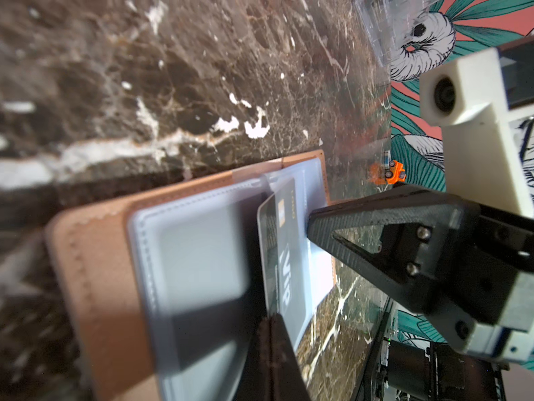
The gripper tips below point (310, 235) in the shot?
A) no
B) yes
B
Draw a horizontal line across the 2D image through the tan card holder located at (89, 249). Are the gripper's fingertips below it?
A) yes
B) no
A
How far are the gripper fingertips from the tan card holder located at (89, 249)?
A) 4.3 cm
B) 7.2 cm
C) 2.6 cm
B
